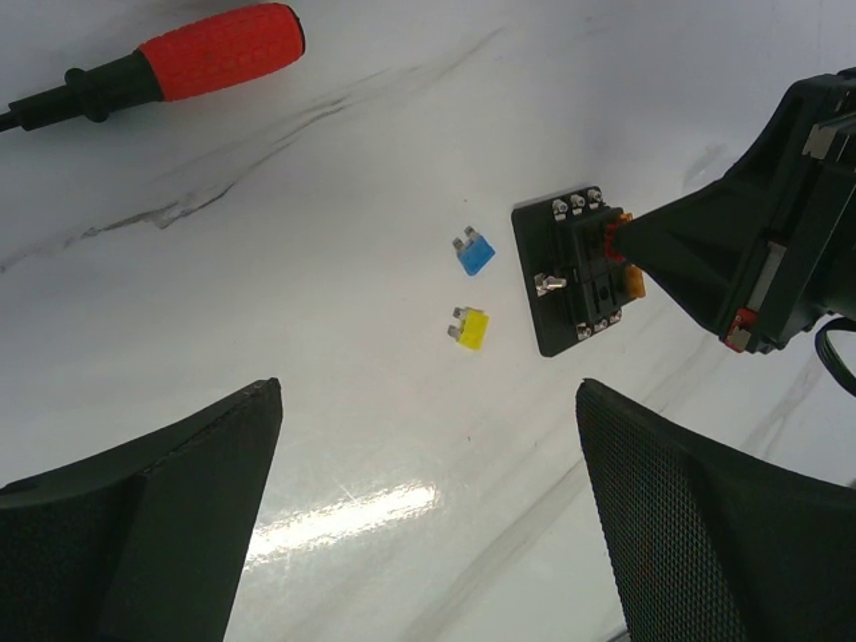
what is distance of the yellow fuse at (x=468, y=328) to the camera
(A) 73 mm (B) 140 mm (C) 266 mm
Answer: C
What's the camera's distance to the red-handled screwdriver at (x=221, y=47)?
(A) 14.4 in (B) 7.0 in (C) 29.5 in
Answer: B
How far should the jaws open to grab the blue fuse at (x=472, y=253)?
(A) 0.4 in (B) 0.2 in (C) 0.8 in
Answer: C
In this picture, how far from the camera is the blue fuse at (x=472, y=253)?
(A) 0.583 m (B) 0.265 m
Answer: B
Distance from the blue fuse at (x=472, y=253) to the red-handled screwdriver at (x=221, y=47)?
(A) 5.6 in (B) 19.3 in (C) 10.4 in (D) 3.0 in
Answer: A
